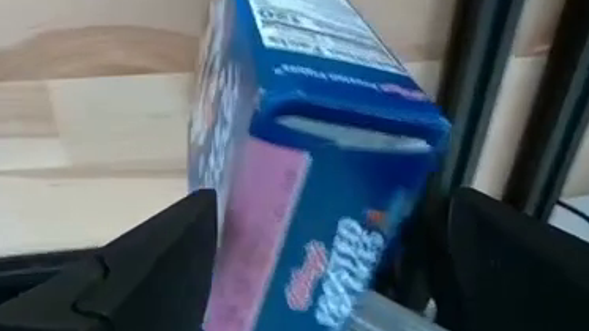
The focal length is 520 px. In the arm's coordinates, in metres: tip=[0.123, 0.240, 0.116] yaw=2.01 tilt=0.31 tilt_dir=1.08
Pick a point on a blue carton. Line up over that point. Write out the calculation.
Blue carton: at (319, 130)
Spot straight below the gripper: (343, 206)
Gap right in the image ≈ -0.004 m
Gap up in the image ≈ 0.019 m
Image right, in the arm's axes = (cos(yaw), sin(yaw)) = (cos(2.01), sin(2.01)) = (-0.425, 0.905)
Image up, in the arm's axes = (-sin(yaw), cos(yaw)) = (-0.905, -0.425)
Move = gap right · image right + gap up · image up = -0.004 · (-0.425, 0.905) + 0.019 · (-0.905, -0.425) = (-0.015, -0.012) m
Target = tip + move = (0.123, 0.240) + (-0.015, -0.012) = (0.108, 0.228) m
Distance to move = √((-0.015)² + (-0.012)²) = 0.019 m
Already lined up (within 0.02 m)? 0.019 < 0.02, so yes
